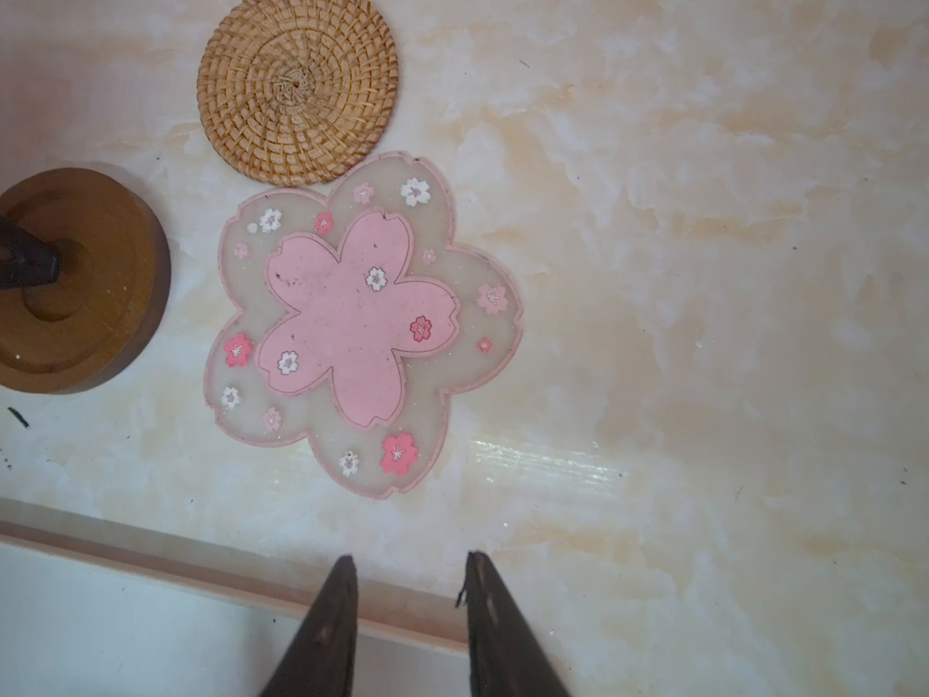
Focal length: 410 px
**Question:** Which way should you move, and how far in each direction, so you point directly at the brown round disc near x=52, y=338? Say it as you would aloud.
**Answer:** Seventeen centimetres to the left; zero centimetres up.

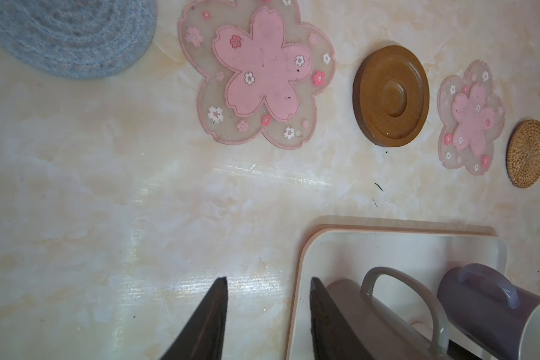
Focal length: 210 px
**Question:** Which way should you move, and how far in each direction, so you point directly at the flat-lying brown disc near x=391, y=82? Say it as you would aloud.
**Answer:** Fifteen centimetres to the right; six centimetres up.

